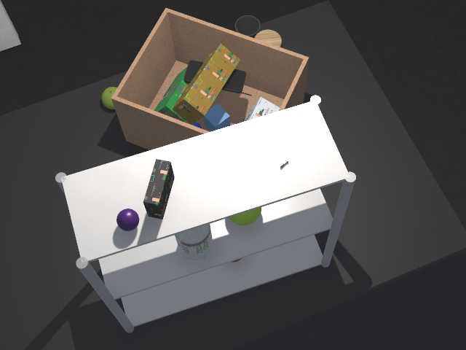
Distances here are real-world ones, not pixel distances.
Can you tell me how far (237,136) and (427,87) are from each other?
5.459ft

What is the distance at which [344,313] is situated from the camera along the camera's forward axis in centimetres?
237.3

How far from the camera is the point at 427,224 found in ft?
5.741

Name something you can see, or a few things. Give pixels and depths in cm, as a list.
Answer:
- cube (216,118): 183.9 cm
- ball (127,219): 119.6 cm

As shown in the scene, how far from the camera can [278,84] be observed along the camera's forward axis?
186.7 cm

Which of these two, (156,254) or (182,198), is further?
(156,254)

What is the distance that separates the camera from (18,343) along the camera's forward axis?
165.2cm

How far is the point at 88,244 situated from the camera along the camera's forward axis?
3.999 feet

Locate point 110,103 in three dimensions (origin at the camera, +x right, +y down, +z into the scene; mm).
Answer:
(-335, -194, 1882)

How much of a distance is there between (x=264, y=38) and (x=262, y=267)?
625 mm

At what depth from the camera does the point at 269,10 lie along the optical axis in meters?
2.940

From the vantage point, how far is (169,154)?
129.2 centimetres

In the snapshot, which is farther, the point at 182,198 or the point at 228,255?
the point at 228,255

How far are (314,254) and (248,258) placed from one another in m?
0.165

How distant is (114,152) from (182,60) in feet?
1.100

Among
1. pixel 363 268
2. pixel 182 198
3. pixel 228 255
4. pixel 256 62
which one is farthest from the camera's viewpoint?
pixel 256 62

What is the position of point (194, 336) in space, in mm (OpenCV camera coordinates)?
(-93, 386, 1646)

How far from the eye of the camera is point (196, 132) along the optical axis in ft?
5.383
